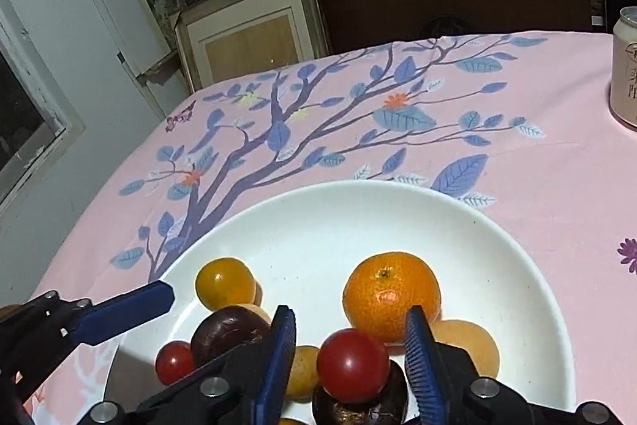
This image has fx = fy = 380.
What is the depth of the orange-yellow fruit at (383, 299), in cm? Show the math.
True size ≈ 4.6 cm
Edges: (349, 321), (431, 270)
Apparent size = √((431 - 349)² + (321 - 270)²) = 97 px
Depth = focal length × true size / apparent size = 380 × 4.6 / 97 = 18.0 cm
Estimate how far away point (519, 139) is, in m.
0.271
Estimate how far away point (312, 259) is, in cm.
24.2
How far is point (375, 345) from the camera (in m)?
0.143
